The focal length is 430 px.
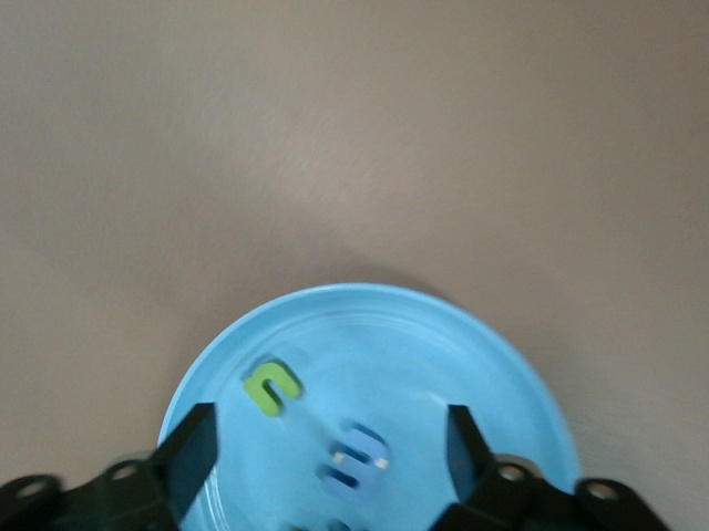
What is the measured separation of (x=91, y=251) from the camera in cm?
23.9

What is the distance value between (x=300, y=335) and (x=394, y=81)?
0.460 ft

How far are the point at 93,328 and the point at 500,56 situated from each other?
0.263m

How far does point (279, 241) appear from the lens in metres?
0.229

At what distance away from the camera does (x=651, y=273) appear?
21.0 cm

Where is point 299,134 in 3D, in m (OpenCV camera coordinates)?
(-0.031, -0.072, 0.228)

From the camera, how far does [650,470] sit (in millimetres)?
210

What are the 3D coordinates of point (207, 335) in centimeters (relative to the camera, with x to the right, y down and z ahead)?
(-8.2, 3.6, 23.3)

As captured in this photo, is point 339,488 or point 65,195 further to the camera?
point 65,195

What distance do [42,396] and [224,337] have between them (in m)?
0.128

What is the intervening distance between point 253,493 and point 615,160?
25.2 cm

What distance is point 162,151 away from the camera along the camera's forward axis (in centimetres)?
23.5

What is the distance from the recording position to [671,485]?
21.0 cm

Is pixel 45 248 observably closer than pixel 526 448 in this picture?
No

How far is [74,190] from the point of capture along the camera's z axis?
24.0 cm

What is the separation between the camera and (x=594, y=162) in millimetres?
213
